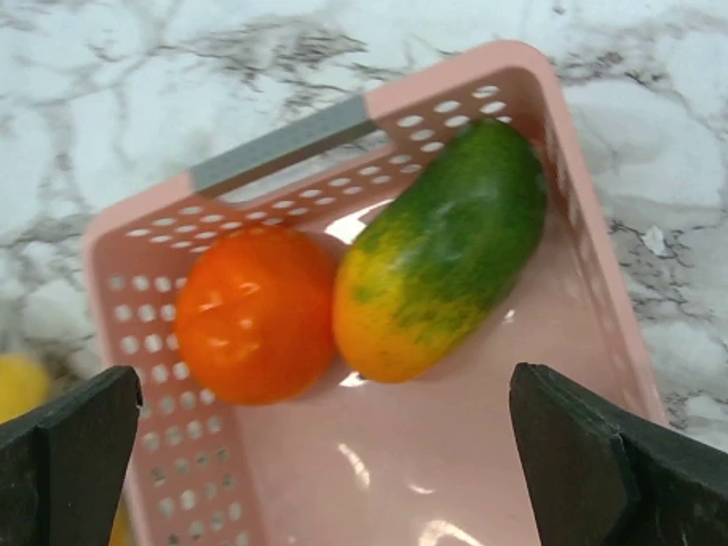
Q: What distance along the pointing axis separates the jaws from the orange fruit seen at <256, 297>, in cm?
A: 9.5 cm.
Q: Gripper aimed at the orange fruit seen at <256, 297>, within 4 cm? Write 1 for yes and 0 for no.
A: 0
